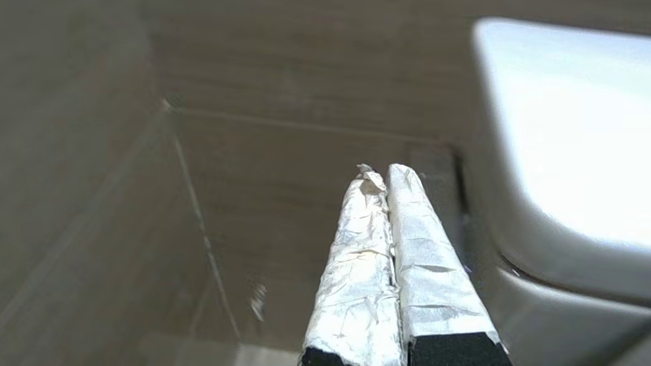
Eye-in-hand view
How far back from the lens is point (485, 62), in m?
0.224 meters
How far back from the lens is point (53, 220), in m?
0.322 meters
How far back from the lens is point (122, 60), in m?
0.388 meters
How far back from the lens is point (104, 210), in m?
0.386 meters
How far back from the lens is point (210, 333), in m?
0.713 meters
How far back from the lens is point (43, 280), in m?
0.315 meters
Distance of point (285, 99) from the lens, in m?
0.430 meters
